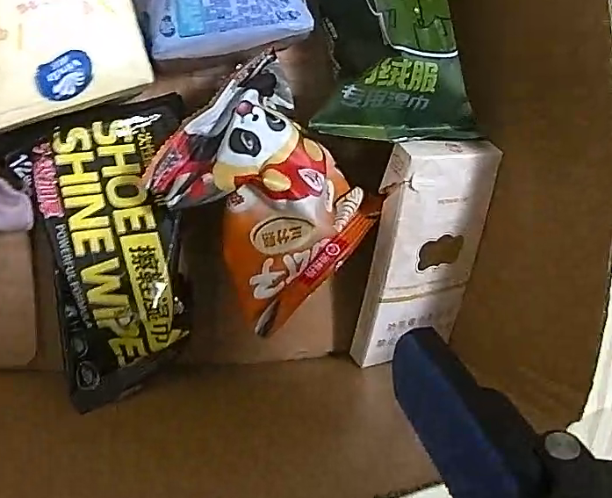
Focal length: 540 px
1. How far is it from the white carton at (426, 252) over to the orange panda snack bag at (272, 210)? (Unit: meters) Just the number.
0.075
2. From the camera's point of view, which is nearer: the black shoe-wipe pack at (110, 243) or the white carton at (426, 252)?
black shoe-wipe pack
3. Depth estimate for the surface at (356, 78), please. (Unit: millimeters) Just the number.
191
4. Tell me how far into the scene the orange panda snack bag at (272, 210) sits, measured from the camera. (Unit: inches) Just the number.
7.3
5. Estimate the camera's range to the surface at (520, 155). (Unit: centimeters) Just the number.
21.3
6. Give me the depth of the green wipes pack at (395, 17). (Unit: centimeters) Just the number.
18.4
